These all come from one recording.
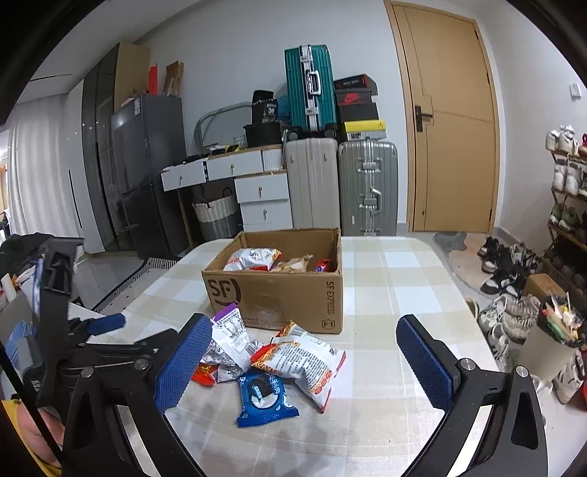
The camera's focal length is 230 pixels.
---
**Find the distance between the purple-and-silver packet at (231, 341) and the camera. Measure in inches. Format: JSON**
{"answer_in": 9.0}

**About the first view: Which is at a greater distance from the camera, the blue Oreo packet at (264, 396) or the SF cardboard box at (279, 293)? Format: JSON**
{"answer": "SF cardboard box"}

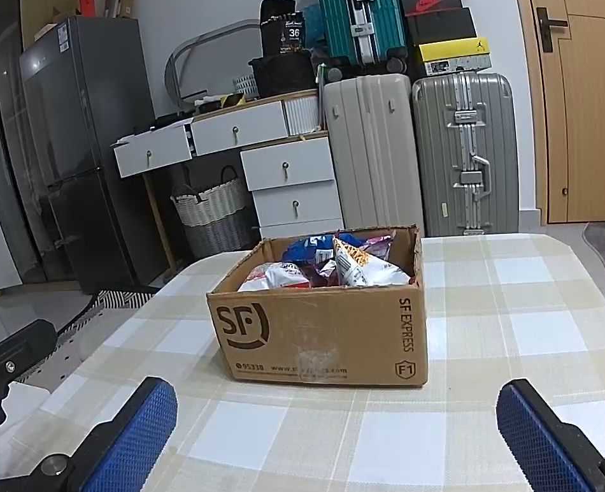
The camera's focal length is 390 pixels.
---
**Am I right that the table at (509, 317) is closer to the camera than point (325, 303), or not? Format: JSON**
{"answer": false}

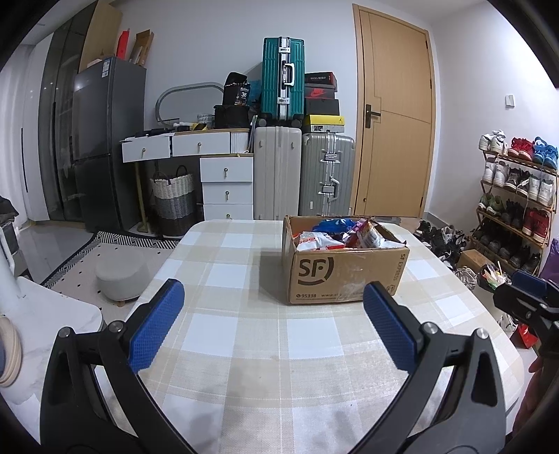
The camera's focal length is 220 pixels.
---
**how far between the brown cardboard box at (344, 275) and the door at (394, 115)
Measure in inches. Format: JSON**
{"answer_in": 95.8}

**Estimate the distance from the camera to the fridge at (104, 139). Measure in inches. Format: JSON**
{"answer_in": 50.0}

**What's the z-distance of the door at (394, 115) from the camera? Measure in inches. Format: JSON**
{"answer_in": 76.8}

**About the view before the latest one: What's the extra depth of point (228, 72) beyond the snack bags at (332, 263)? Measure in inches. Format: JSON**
{"answer_in": 63.2}

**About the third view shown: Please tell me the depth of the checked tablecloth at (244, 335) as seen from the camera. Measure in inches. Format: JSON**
{"answer_in": 10.5}

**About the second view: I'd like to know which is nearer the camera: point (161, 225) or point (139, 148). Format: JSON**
{"answer": "point (139, 148)"}

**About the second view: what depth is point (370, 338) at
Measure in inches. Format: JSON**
{"answer_in": 12.7}

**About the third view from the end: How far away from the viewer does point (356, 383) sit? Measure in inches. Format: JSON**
{"answer_in": 9.2}

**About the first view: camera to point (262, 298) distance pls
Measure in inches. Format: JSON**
{"answer_in": 11.8}

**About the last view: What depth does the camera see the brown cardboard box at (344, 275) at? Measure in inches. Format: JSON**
{"answer_in": 11.7}

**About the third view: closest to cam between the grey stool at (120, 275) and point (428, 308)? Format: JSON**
{"answer": "point (428, 308)"}

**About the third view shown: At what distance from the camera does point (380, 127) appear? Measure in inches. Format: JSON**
{"answer_in": 78.8}

